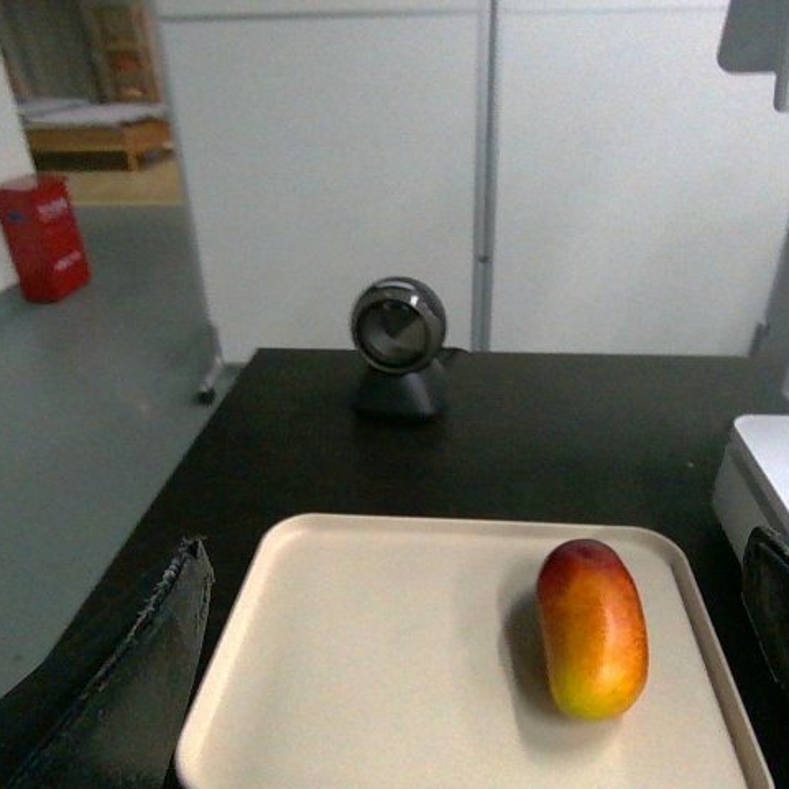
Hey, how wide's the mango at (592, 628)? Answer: 5.8cm
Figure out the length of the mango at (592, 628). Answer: 10.4cm
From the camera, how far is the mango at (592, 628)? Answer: 35.3cm
